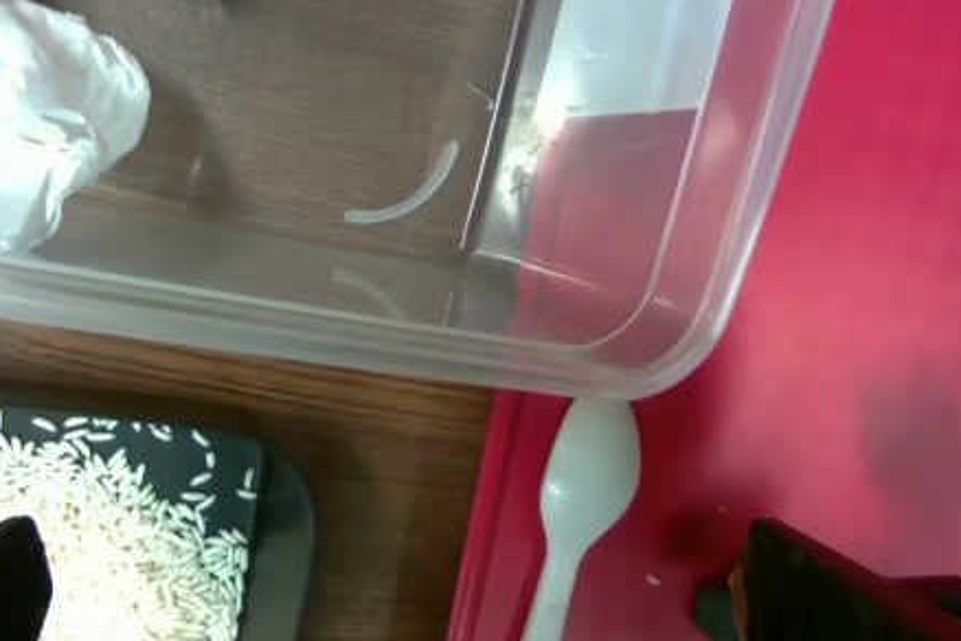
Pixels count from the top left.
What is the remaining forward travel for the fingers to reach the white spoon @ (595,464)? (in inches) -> Roughly 4.2 in ahead of the tips.
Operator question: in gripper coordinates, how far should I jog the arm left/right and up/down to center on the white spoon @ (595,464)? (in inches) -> In the gripper's frame, pointing the fingers straight at the white spoon @ (595,464) calls for a shift of 2.4 in to the right and 2.8 in down.
